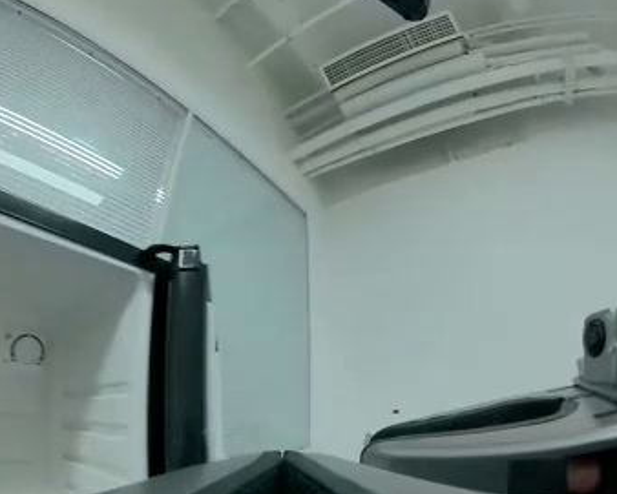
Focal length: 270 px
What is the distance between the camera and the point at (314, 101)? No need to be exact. 227cm
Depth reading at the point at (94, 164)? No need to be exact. 81cm
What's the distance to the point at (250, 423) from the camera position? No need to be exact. 105cm
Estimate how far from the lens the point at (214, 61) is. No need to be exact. 164cm
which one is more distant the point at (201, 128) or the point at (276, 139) the point at (276, 139)
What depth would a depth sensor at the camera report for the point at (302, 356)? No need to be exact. 157cm
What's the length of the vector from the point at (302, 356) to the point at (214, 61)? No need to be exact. 196cm
